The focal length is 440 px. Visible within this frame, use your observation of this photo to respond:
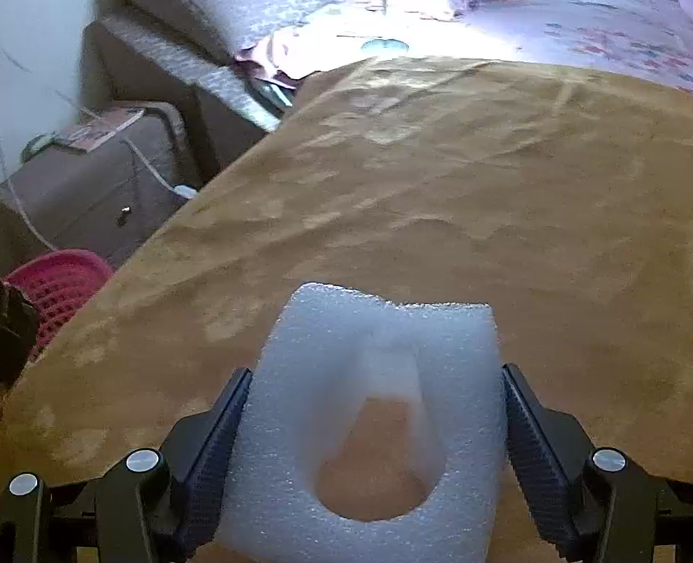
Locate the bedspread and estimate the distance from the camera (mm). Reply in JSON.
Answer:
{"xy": [594, 240], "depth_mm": 191}

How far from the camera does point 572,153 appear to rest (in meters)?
0.242

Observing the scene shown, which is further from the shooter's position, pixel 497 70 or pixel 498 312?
pixel 497 70

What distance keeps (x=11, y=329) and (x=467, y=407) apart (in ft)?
0.467

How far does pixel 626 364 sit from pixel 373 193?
0.504 feet

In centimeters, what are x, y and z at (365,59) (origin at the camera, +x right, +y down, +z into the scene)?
(1.6, -21.6, 39.1)

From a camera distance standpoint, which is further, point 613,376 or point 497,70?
point 497,70

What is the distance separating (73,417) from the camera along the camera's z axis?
159 millimetres

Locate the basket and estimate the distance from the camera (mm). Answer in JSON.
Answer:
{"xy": [56, 282], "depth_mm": 354}

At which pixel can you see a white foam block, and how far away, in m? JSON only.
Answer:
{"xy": [380, 439], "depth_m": 0.143}

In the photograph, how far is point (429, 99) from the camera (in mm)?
307

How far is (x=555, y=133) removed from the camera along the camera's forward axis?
0.261 m

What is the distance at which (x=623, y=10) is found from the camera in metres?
1.122

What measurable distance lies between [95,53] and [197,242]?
3.815ft

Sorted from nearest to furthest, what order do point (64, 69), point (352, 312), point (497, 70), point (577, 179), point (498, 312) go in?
point (352, 312)
point (498, 312)
point (577, 179)
point (497, 70)
point (64, 69)

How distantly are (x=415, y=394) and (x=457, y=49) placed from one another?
0.898 meters

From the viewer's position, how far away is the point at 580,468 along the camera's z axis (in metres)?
0.070

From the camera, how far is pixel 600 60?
0.735 meters

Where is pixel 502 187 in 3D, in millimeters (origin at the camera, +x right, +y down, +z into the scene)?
(85, -52, 227)

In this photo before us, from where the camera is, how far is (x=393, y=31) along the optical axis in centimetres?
93.8
